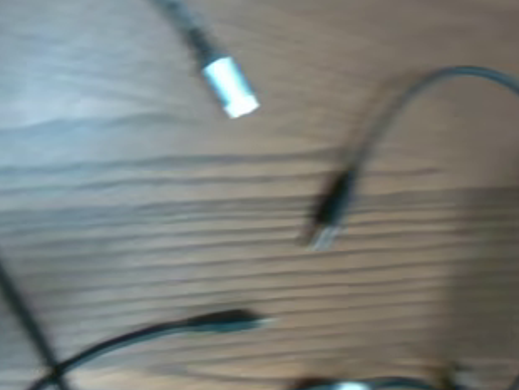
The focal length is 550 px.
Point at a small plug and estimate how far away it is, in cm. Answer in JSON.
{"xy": [323, 230], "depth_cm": 29.1}
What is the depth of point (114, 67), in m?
0.23
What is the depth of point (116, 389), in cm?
25.7
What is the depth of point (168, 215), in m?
0.25
